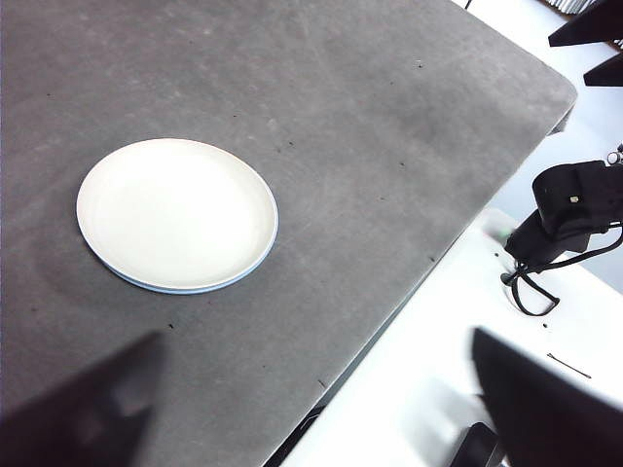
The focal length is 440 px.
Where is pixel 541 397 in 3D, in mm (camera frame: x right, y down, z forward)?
(43, 32, 86)

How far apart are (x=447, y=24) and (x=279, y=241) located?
2.191 ft

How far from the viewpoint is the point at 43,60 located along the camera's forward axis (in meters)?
0.587

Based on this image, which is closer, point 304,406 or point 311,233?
point 304,406

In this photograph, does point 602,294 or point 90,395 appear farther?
point 602,294

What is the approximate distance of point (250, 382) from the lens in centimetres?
42.4

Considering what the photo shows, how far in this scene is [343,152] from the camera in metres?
0.630

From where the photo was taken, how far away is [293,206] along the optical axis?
55.3 centimetres

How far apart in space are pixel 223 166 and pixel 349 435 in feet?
1.099

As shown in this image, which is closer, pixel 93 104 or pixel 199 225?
pixel 199 225

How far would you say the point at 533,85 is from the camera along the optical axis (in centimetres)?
86.3

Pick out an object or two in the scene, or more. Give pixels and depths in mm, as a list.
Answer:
- blue plate [255,266]: 483 mm
- white plate [175,213]: 501 mm

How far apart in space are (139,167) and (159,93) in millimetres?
145

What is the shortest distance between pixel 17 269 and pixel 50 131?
0.187 meters

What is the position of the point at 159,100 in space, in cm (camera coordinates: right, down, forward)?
(-21.5, -18.0, 59.9)

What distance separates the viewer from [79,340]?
0.407m

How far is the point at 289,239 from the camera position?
525mm

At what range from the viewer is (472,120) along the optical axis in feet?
2.466
